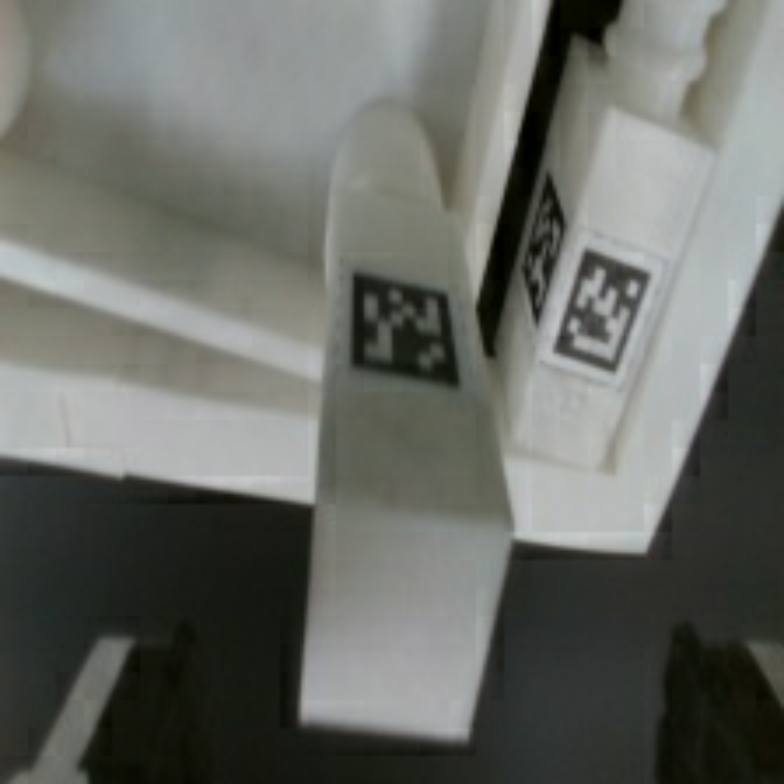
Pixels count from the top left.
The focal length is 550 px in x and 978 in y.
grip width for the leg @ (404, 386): 31 millimeters
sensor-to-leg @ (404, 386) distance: 98 millimeters
